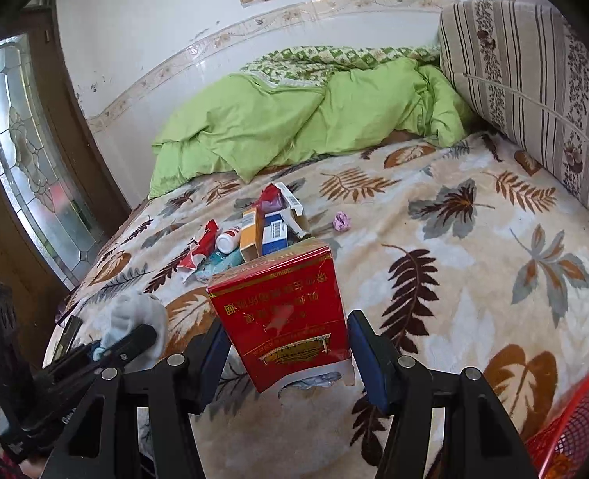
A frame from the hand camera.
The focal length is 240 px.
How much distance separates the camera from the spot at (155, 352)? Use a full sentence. The spot at (155, 352) sits 15.6 cm from the camera.
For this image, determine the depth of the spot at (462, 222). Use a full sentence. From the viewpoint of this photo, the spot at (462, 222) is 27.0 cm away.
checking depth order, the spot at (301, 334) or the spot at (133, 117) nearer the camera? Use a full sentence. Depth-wise, of the spot at (301, 334) and the spot at (133, 117), the nearer is the spot at (301, 334).
